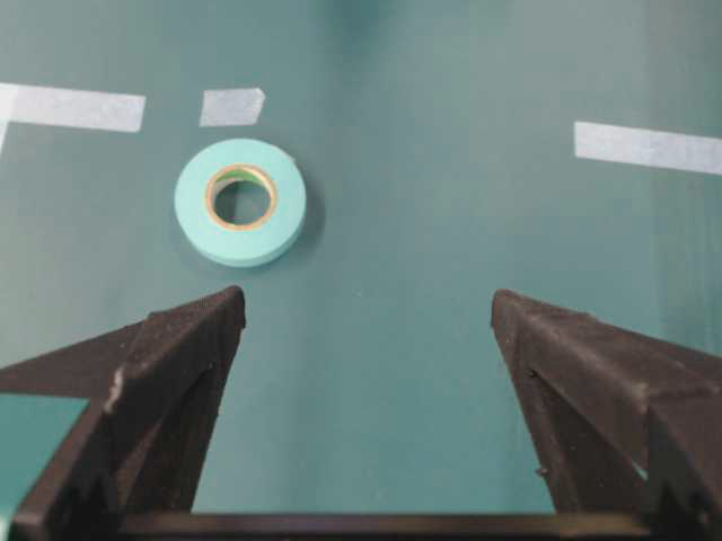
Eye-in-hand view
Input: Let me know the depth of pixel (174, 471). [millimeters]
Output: 120 mm
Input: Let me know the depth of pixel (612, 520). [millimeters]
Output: 113 mm
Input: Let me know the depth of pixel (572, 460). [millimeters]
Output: 122 mm
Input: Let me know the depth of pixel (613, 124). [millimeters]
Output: 333 mm
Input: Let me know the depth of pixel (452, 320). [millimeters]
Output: 304 mm
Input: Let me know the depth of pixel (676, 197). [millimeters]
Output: 324 mm
